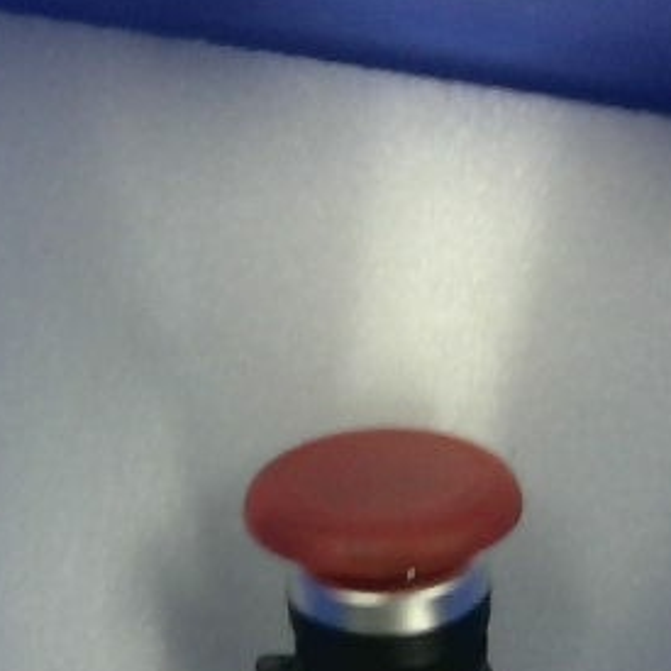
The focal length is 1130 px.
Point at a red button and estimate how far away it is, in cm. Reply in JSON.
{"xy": [374, 508], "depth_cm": 15.8}
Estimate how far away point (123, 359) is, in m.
0.174
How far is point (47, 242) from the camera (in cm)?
16.8
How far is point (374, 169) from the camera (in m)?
0.166
